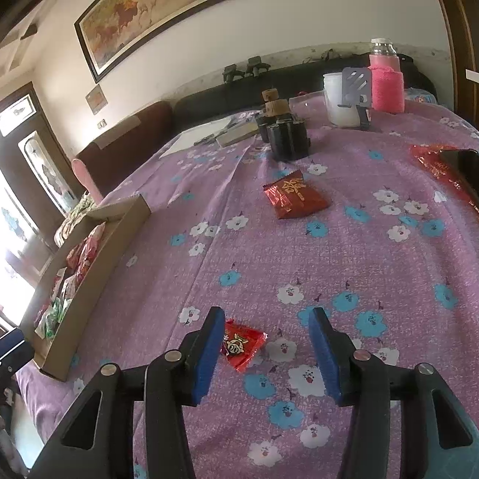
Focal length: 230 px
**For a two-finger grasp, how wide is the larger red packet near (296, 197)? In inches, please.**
1.9 in.

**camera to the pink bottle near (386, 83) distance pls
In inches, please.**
12.7 in.

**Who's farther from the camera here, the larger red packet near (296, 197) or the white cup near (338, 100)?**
The white cup.

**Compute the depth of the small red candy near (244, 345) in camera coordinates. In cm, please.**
14.1 cm.

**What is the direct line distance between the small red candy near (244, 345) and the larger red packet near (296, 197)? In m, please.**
0.153 m.

